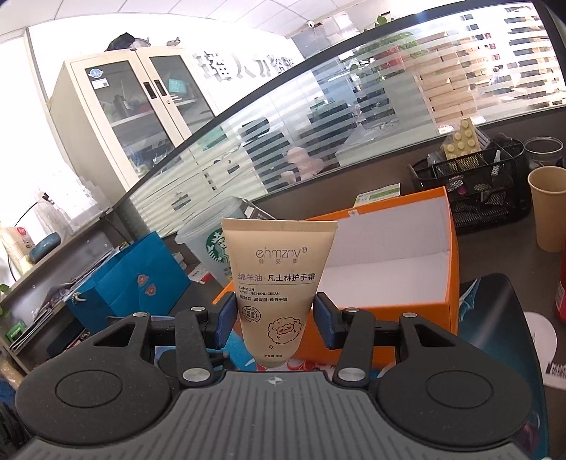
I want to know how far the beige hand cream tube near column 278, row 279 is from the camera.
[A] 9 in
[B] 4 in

B

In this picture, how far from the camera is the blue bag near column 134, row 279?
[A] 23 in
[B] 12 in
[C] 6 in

A

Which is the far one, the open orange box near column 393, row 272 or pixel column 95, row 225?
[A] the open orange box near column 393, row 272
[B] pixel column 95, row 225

B

